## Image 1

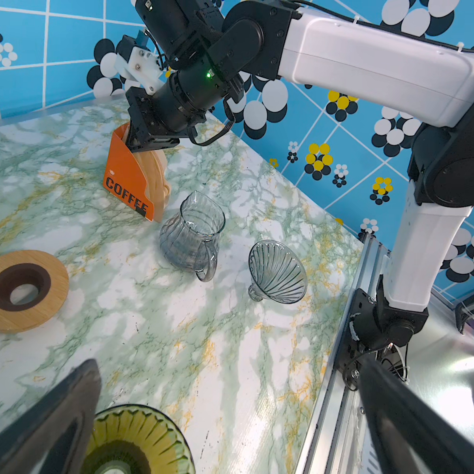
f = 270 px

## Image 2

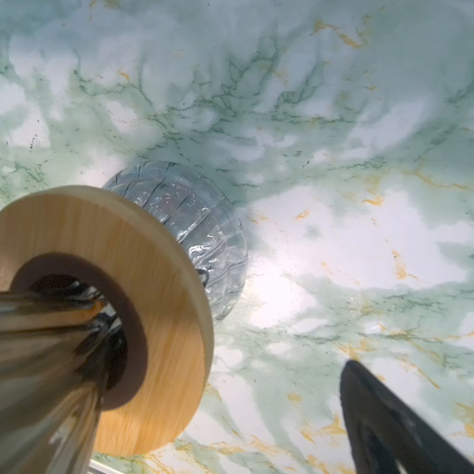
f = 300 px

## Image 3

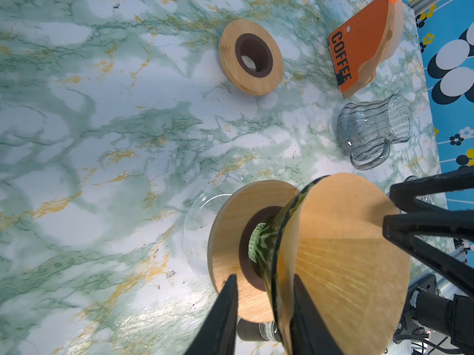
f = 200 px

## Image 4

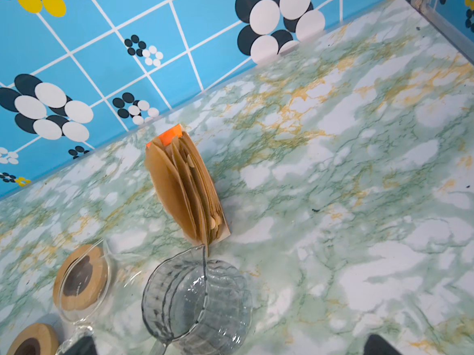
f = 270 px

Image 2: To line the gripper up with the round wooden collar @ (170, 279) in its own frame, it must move 0.026 m up.
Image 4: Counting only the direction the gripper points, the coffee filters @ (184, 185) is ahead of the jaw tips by 0.258 m.
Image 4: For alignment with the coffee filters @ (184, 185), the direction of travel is left.
